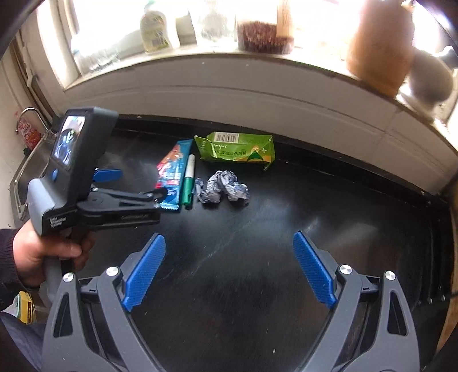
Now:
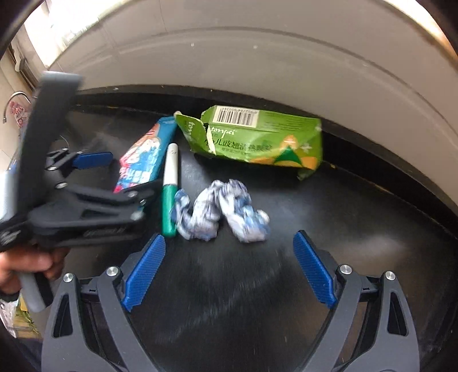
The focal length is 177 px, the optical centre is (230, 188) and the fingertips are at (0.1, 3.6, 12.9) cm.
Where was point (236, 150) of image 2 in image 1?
[227, 155]
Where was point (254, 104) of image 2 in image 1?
[236, 130]
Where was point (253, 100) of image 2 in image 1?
[235, 127]
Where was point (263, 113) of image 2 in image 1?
[241, 134]
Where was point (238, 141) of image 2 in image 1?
[228, 150]
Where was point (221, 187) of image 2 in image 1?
[221, 172]
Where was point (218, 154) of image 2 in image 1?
[218, 157]
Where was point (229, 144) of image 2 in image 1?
[224, 152]
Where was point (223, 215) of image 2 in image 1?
[222, 187]
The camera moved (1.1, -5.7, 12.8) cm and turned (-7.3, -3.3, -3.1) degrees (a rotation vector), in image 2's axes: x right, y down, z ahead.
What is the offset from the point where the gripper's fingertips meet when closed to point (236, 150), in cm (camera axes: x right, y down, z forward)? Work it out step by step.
Same point in image 1: (227, 155)
Lens distortion: small
Without the rotation = (227, 155) rotated by (7.3, 3.3, 3.1) degrees = (240, 131)
Disparity in y = 131 - 150 = -19 px
Pixels from centre = 131 - 188 = -57 px
Depth = (focal length * move down - pixels from centre * move ahead) / disparity = (177 * (-5.7) - (-57) * 12.8) / (-19) = (-1008.9 - (-729.6)) / (-19) = -279.3 / (-19) = 14.7 cm
Right of the camera = (x - centre x) * depth / focal length = (236 - 230) * 14.7 / 177 = 0.5 cm
Down from the camera = (y - centre y) * depth / focal length = (150 - 188) * 14.7 / 177 = -3.2 cm
From the fingertips = (right, down, depth) - fingertips = (0.5, -3.2, 14.7) - (0.1, 3.6, 12.9) = (0.4, -6.8, 1.8) cm
Between the fingers? no
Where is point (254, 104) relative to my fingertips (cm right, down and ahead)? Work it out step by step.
Same point in image 1: (236, 130)
Lens distortion: small
Without the rotation = (236, 130) rotated by (7.3, 3.3, 3.1) degrees = (251, 104)
Disparity in x = 251 - 254 = -3 px, too small to triangulate
Depth ≈ 17.4 cm
Right of the camera ≈ 2.7 cm
Down from the camera ≈ -9.1 cm
From the fingertips = (right, down, depth) - fingertips = (2.7, -9.1, 17.4) - (0.1, 3.6, 12.9) = (2.6, -12.7, 4.5) cm
Between the fingers? no
